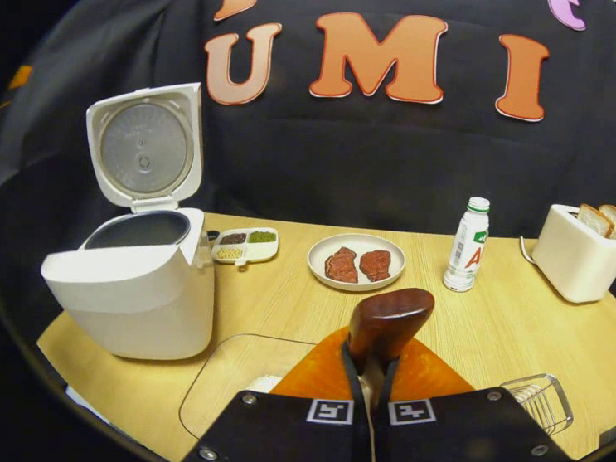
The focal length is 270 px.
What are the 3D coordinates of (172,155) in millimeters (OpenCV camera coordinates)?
(-243, -138, 403)

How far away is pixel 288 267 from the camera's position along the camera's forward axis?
562mm

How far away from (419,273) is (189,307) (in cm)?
42.7

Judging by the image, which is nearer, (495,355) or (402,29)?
(495,355)

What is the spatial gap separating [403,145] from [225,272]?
1.829ft

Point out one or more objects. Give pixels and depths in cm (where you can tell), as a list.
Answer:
- wooden spoon (385, 324): 8.9 cm
- plate (356, 261): 55.7 cm
- white toaster (579, 255): 27.7 cm
- little tray (245, 245): 65.7 cm
- small white bottle (468, 245): 38.2 cm
- rice cooker (134, 293)

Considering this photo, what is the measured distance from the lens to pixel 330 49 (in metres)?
0.549

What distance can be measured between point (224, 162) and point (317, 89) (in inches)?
16.38

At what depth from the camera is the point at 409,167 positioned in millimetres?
647

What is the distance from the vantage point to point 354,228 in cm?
79.8

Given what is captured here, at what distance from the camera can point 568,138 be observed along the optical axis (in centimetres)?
41.5

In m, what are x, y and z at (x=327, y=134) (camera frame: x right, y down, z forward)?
(0.046, -0.296, 0.681)

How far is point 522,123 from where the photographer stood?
46.3 centimetres

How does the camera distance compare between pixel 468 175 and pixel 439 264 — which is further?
pixel 468 175

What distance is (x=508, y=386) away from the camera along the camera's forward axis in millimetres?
207

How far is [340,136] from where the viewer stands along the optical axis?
26.44 inches

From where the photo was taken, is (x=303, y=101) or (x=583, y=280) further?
(x=303, y=101)

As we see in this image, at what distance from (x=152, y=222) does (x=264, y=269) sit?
0.259 metres
